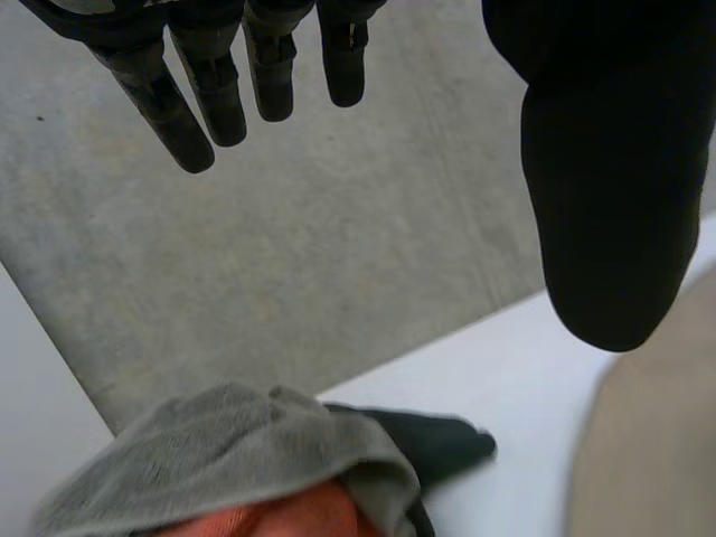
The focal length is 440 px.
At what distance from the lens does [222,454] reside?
0.274 metres

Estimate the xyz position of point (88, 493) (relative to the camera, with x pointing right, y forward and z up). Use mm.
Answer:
(-161, 259, -132)

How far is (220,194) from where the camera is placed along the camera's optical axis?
21.95 inches

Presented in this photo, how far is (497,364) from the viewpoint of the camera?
52.2 cm

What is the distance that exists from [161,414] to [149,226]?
1.063 feet

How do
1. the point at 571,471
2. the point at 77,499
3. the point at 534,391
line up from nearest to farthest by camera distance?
the point at 77,499 → the point at 571,471 → the point at 534,391

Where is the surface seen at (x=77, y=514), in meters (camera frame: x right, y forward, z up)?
(-0.160, 0.248, -0.138)

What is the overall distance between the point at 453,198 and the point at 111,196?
0.440 meters

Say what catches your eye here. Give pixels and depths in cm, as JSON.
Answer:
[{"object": "grey cloth", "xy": [236, 459], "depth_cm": 26.8}]

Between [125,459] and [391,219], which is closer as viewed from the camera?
[125,459]

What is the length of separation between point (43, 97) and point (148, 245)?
0.204 meters

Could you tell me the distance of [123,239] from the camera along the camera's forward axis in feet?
1.817

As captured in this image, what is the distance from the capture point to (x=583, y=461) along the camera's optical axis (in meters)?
0.341

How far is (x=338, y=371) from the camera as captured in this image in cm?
63.0

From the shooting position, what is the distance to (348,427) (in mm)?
290

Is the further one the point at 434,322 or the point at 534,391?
the point at 434,322

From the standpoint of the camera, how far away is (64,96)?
0.513 metres

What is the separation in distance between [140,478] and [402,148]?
465 millimetres
